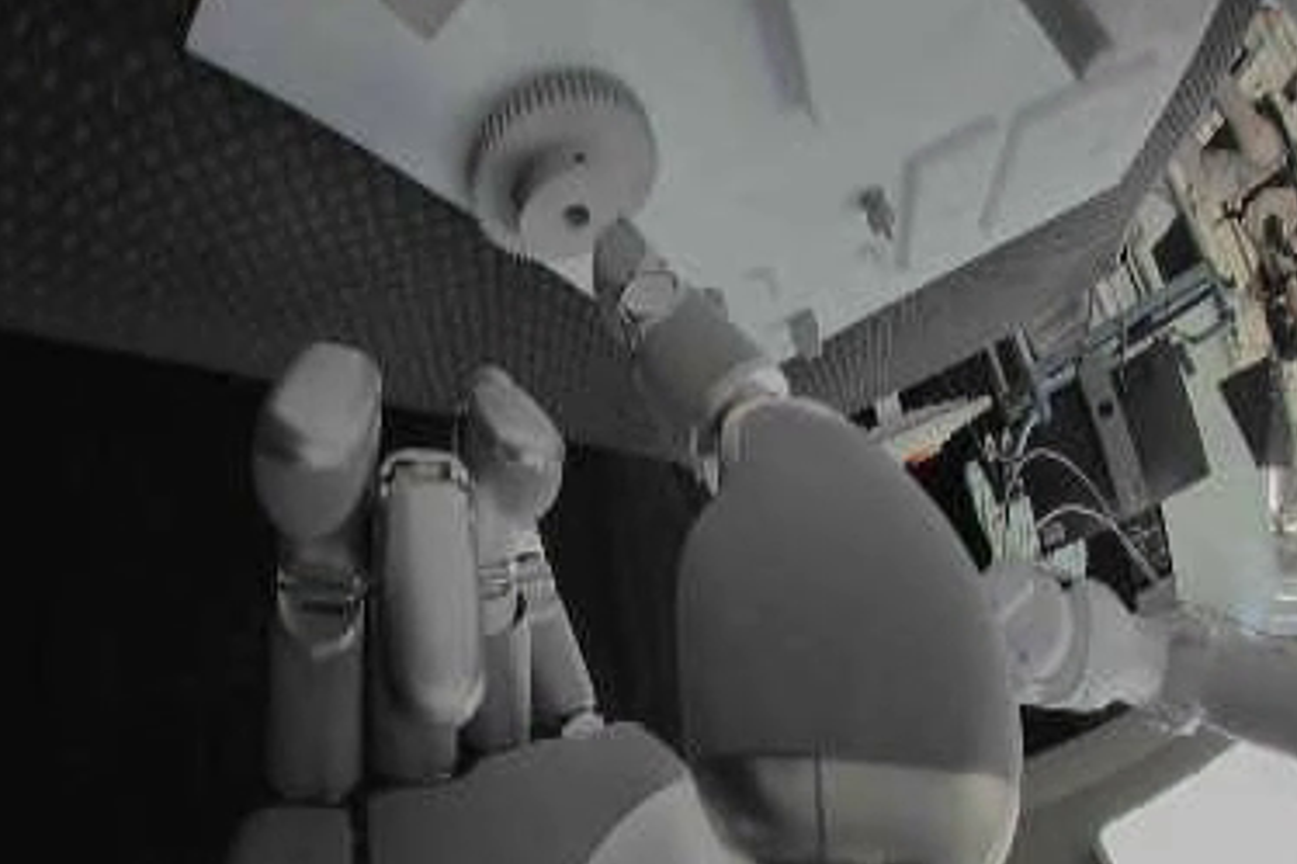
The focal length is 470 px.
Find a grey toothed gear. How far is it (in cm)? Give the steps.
Pixel: (563, 157)
Edges: (482, 228), (636, 98)
Apparent size = √((636 − 482)² + (228 − 98)²) = 202 px
Real size ≈ 5.7 cm
Distance from the camera = focal length × real size / apparent size = 470 × 5.7 / 202 = 13.3 cm
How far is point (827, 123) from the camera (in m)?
0.133
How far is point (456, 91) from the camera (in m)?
0.108
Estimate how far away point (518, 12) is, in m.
0.094
